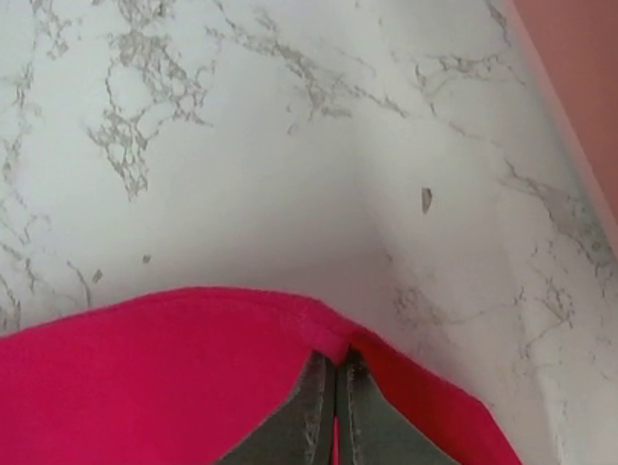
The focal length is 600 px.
> Camera-to-spot at pixel (191, 104) range?
about 32.1 cm
> What's the camera depth reading for the spot at pixel (579, 278)?
about 26.7 cm
> quick q: the spot at pixel (108, 342) under 20 cm from the cam? (Y/N)
N
> So how far away from us is the spot at pixel (524, 28) in this picture?
about 27.0 cm
> Find out if the spot at pixel (46, 293) is farther than 70 cm from the camera
(Y/N)
N
> How far is the spot at pixel (355, 110) from me, looking through this camera?
about 30.5 cm
> Tell me how far into the scene the spot at pixel (73, 317) sits, measured from the camera.
about 29.6 cm
